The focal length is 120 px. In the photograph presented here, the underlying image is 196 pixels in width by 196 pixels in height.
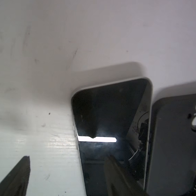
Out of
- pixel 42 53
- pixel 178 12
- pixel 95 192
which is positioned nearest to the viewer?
pixel 42 53

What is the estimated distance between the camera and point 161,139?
145 mm

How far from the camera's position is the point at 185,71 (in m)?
0.131

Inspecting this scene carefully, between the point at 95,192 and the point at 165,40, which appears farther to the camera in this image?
the point at 95,192

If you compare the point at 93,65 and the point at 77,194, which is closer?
the point at 93,65

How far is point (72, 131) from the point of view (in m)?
0.113

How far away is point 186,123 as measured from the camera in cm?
14.9

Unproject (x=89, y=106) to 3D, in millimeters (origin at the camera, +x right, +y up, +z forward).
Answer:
(-8, -7, 100)

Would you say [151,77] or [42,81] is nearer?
[42,81]

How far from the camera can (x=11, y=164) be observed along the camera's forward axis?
10.1 cm

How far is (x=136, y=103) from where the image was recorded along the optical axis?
11.4 cm

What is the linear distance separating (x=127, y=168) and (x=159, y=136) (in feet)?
0.152

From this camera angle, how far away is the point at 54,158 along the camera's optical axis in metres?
0.116

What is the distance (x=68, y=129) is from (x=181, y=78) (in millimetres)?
116

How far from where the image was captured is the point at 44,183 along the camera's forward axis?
12.1 centimetres

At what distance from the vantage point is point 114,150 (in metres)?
0.126

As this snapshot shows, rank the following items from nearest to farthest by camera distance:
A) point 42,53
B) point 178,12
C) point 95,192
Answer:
point 42,53, point 178,12, point 95,192

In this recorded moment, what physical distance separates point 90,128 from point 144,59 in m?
0.073

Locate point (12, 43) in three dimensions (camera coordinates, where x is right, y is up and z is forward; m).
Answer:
(-0.063, 0.038, 0.074)

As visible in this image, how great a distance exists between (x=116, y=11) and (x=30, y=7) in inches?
2.50

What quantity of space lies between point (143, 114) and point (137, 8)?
3.23 inches

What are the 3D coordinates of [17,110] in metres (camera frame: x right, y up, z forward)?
(-0.070, -0.010, 0.089)

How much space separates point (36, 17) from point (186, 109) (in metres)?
0.160
